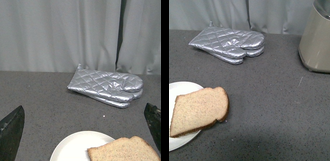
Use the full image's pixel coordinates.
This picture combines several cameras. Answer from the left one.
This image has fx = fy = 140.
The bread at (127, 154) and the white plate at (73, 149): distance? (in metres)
about 0.124 m
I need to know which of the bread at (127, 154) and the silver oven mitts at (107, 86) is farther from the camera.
the silver oven mitts
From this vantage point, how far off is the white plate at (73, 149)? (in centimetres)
about 35.3 cm
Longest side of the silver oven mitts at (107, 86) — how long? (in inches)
about 10.1 in
